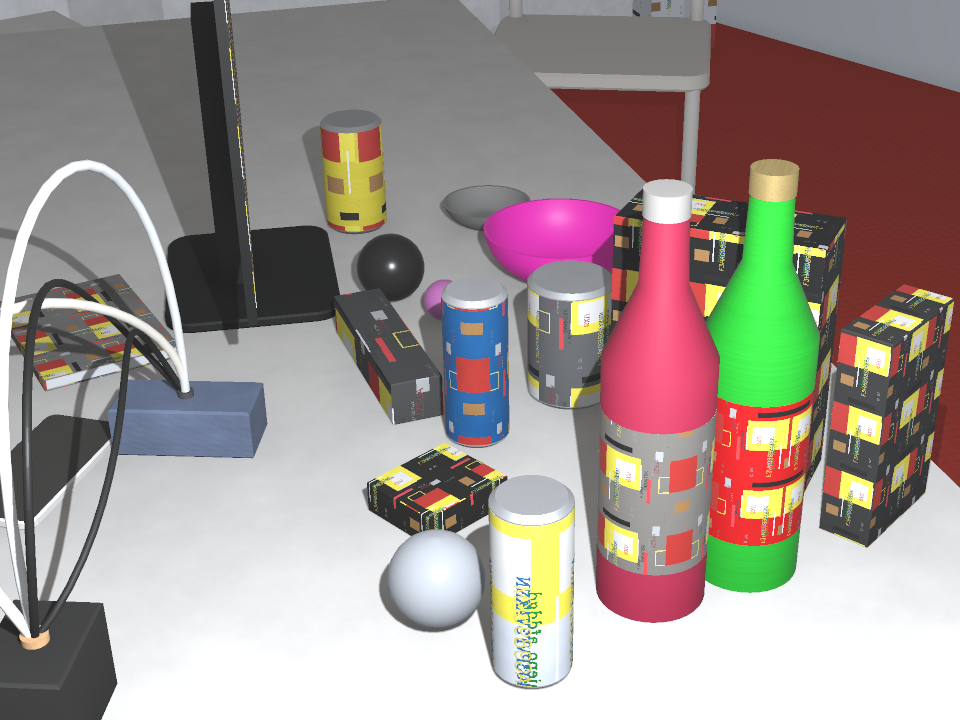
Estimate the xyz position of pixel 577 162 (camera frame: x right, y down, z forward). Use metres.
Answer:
(0.119, -0.240, 1.764)

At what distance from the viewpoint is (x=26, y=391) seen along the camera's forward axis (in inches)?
32.48

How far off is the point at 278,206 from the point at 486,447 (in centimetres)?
57.9

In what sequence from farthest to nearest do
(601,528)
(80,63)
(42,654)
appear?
1. (80,63)
2. (601,528)
3. (42,654)

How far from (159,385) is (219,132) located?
295 mm

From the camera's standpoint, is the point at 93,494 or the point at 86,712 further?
the point at 93,494

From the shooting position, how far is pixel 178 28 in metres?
2.330

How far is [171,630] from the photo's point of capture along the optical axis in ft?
3.250

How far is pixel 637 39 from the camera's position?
114.38 inches

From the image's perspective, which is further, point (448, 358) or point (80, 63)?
point (80, 63)

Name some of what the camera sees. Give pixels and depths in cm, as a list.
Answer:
- can [531, 580]: 88.6 cm
- ball [391, 266]: 139.2 cm

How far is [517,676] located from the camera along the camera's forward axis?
924 mm

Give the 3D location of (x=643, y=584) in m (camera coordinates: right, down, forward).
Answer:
(0.110, 0.151, 0.974)

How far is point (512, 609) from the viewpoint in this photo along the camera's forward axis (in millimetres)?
901

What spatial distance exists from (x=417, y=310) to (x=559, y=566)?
56.7cm

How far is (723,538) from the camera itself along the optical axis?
100.1 cm

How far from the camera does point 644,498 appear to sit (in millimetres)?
941

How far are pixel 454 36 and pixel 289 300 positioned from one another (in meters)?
0.962
